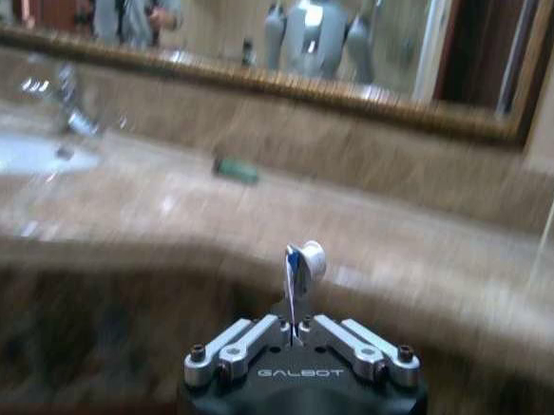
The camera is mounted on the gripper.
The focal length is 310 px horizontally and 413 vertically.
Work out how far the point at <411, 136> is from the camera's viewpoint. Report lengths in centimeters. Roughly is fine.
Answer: approx. 67 cm
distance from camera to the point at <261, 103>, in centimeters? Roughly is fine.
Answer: approx. 73 cm
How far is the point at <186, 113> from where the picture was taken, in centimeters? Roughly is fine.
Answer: approx. 78 cm
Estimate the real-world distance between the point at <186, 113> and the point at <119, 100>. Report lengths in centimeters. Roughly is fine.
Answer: approx. 20 cm
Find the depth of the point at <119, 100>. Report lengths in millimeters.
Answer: approx. 817 mm
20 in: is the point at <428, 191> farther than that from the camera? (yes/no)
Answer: yes
